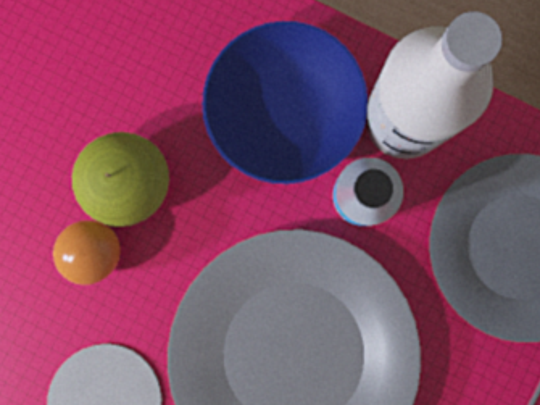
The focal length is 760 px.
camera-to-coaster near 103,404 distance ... 70.4 cm.
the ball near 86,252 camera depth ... 65.7 cm.
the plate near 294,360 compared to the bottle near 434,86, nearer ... The bottle.
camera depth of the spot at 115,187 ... 63.8 cm.
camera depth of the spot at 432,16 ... 142.7 cm.
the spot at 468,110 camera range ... 49.5 cm.
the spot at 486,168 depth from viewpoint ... 68.4 cm.
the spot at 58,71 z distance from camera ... 72.1 cm.
